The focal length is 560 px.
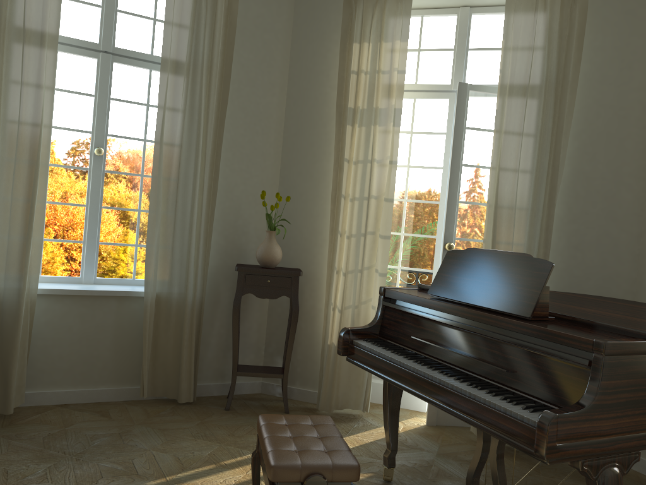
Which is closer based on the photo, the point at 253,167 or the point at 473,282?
the point at 473,282

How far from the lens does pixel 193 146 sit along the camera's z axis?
429 cm

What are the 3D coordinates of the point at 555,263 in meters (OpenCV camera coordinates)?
(1.71, 0.16, 4.12)

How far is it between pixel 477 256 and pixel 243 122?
2552 mm

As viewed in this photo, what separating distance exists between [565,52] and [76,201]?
3812 mm

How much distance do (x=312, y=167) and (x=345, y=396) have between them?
6.24 ft

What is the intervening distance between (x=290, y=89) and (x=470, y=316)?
2898 mm

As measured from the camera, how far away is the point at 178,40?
421 cm

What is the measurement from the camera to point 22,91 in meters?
3.74

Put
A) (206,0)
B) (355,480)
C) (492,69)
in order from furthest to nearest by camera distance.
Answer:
1. (492,69)
2. (206,0)
3. (355,480)

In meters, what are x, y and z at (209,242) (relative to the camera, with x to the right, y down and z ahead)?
(-0.89, 0.00, 4.41)

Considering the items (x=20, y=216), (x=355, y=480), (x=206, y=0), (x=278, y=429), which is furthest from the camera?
(x=206, y=0)

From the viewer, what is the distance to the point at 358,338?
3.23 meters

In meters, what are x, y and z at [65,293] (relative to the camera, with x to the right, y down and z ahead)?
(-1.88, 0.38, 4.08)

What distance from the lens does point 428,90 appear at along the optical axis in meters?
4.74

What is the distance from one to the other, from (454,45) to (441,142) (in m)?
0.81

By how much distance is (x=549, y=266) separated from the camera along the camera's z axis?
2431 millimetres

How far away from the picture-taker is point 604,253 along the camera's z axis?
4024mm

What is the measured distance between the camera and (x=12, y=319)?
3.74 metres

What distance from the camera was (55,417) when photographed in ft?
12.7

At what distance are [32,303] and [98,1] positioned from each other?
238cm

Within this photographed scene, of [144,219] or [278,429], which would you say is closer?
[278,429]

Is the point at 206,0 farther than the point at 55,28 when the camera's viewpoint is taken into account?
Yes
